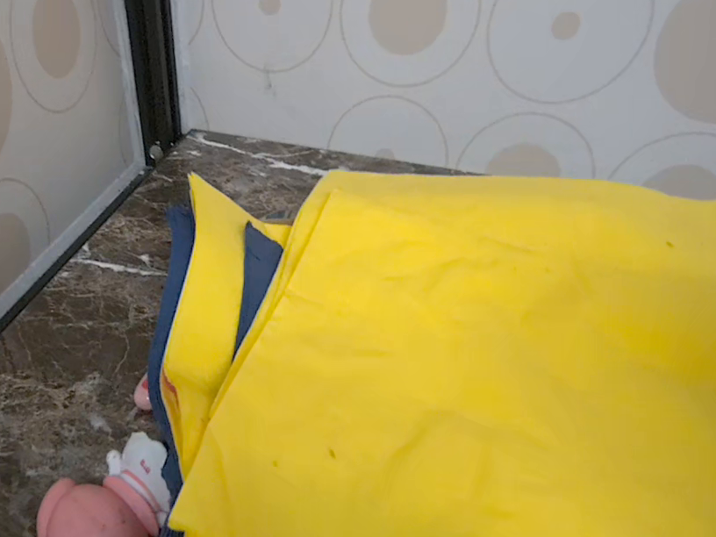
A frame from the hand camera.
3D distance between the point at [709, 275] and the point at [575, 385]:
8.6 cm
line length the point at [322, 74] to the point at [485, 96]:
13.3 cm
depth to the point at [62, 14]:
40.8 cm
